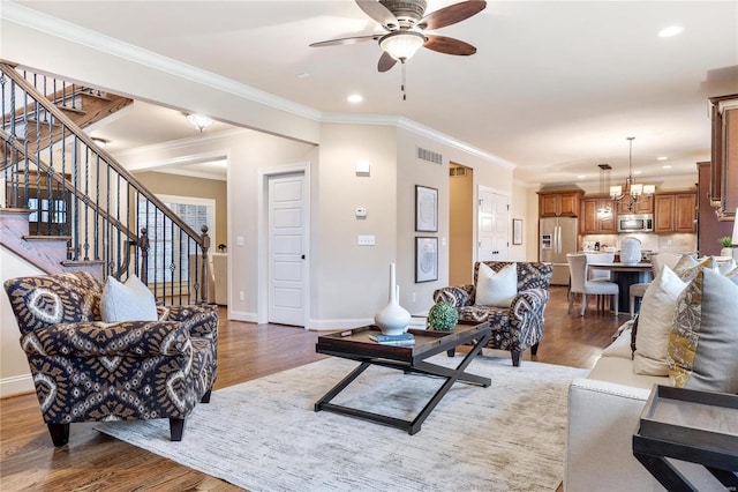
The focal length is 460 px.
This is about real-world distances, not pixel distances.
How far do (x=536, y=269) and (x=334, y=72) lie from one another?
2.66 meters

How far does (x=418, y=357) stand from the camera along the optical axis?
245 cm

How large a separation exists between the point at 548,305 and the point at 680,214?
4.63 meters

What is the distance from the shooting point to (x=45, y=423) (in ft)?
8.30

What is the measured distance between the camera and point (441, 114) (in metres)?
5.70

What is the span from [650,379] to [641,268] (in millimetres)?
5532

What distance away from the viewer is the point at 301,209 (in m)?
5.85

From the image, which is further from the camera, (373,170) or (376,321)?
(373,170)

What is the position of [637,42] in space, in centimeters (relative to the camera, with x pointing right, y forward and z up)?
(213, 364, 162)

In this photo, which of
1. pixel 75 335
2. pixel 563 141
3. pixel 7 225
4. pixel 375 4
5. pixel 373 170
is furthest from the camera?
pixel 563 141

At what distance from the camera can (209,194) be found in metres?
10.1

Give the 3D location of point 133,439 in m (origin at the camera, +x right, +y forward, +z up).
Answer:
(-1.25, 2.43, -1.02)

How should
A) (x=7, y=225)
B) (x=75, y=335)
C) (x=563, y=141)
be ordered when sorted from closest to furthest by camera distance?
(x=75, y=335) → (x=7, y=225) → (x=563, y=141)

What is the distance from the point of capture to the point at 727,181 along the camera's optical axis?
14.3 ft

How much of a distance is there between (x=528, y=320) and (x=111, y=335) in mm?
3093

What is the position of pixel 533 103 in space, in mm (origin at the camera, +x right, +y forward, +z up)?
(1865, 5211, 1617)

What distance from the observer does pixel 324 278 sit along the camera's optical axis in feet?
18.4

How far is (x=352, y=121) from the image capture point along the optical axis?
5.70 m

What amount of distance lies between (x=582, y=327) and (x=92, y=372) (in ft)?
17.7

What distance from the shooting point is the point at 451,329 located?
3053 mm

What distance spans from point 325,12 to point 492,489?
304 centimetres

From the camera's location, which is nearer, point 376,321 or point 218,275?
point 376,321

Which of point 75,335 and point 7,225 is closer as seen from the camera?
point 75,335
